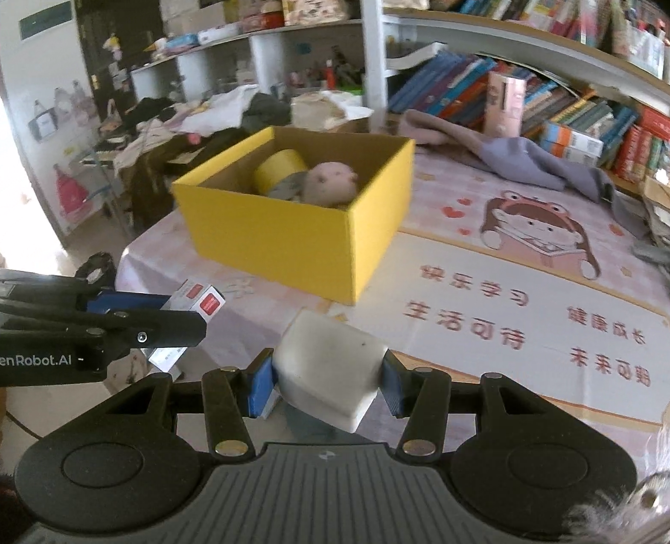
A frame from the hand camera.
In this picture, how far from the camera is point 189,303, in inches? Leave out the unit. 6
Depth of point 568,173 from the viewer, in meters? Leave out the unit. 0.49
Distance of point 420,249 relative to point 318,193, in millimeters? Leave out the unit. 148
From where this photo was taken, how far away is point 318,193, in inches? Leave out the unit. 16
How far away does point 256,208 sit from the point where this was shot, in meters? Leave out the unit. 0.30
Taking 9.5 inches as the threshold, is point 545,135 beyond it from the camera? Yes.
